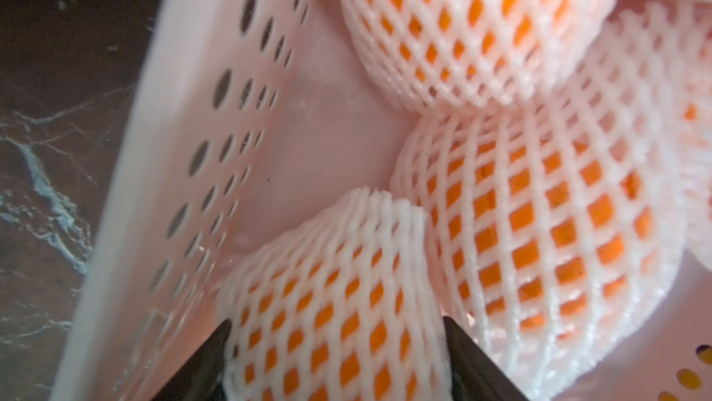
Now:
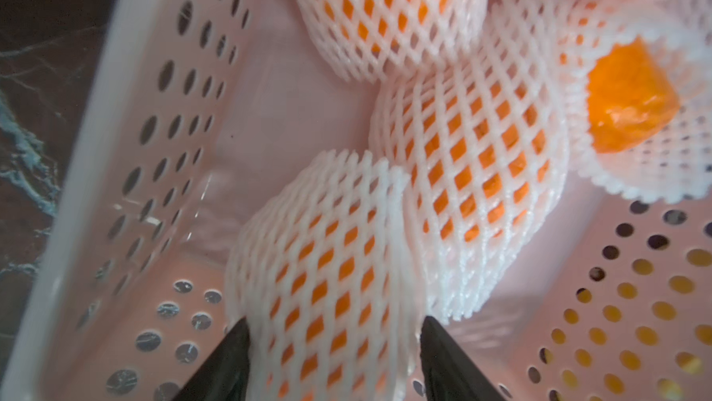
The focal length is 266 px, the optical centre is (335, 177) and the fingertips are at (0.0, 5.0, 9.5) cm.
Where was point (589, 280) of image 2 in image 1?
[697, 360]
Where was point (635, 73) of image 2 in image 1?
out of view
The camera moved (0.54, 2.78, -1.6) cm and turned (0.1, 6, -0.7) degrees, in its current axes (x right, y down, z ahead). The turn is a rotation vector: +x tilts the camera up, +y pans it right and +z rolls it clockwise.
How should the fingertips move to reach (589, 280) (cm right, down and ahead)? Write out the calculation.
Match in image 1: (697, 360)
Lens distortion: small
Corrected for the turn = (697, 360) rotated by (-0.1, -6, 0.7) degrees = (626, 342)
Parallax in y = 342 - 280 = 62 px
Pixels from centre = 342 - 177 = 165 px
Depth = (focal length * move down - pixels from centre * move ahead) / parallax = (266 * 2.78 - 165 * (-1.6)) / 62 = (739.48 - (-264)) / 62 = 1003.48 / 62 = 16.2 cm
Right of the camera ≈ 15.5 cm
Down from the camera ≈ 5.8 cm
Offset = (right, down, depth) - fingertips = (15.5, 5.8, 16.2) - (0.0, 5.0, 9.5) = (15.5, 0.8, 6.7) cm
Is that point where the fingertips would close? no
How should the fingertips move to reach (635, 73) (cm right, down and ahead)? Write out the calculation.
Match in image 1: out of view, so can't triangulate
Estimated depth ≈ 9.3 cm
Right of the camera ≈ 10.6 cm
Down from the camera ≈ -3.4 cm
Offset = (right, down, depth) - fingertips = (10.6, -3.4, 9.3) - (0.0, 5.0, 9.5) = (10.6, -8.4, -0.2) cm
Is that point where the fingertips would close? no
